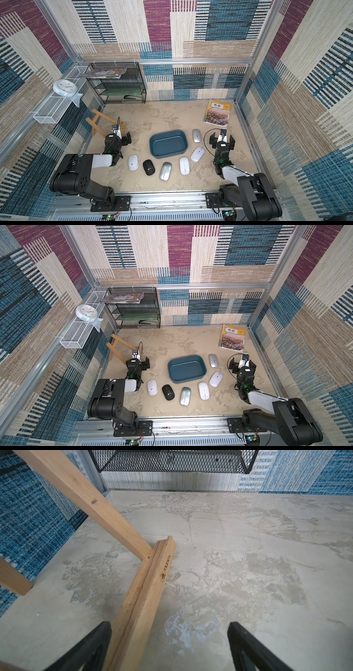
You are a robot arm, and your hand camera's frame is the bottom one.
the wooden easel at pixel 138,603 observed depth: 4.8 inches
the wooden easel at pixel 138,603 L-R distance from jaws: 1.3 inches left
